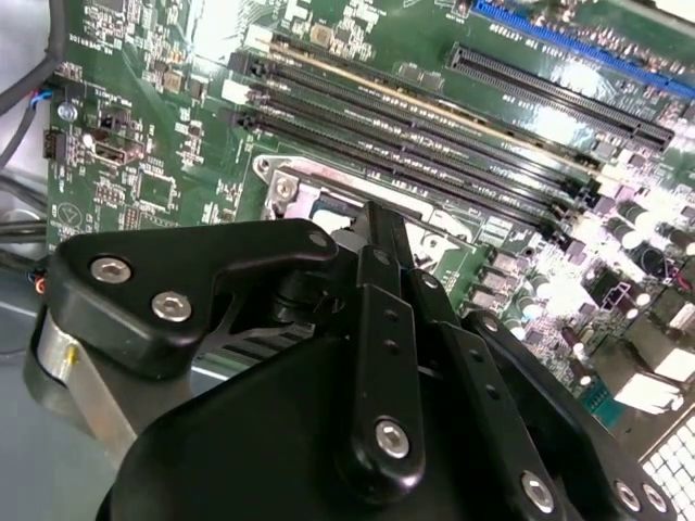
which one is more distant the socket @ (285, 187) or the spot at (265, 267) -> the socket @ (285, 187)
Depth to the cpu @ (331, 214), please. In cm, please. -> 18.8 cm
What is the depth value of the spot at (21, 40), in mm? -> 184 mm
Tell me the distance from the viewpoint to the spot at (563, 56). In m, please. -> 0.160 m
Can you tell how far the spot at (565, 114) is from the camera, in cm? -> 16.6 cm
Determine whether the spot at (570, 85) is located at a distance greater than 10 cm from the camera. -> yes
